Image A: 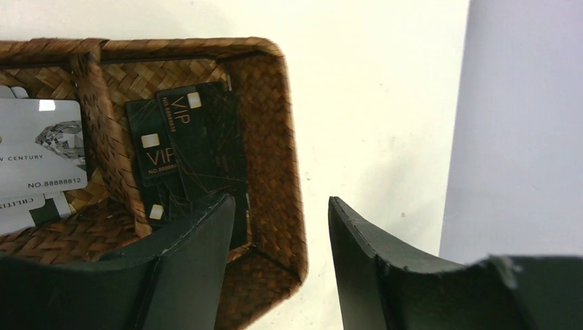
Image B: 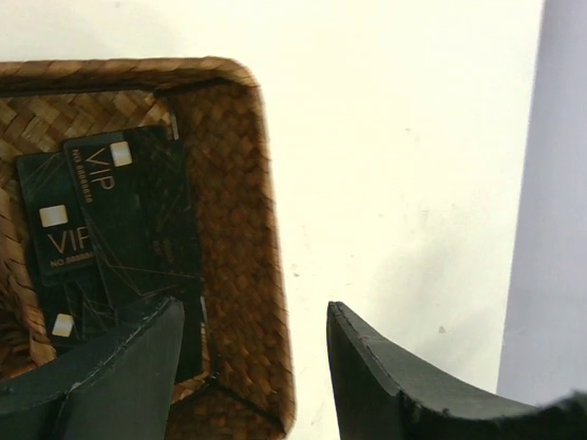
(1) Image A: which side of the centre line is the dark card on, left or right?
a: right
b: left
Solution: b
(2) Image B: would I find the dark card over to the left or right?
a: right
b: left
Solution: b
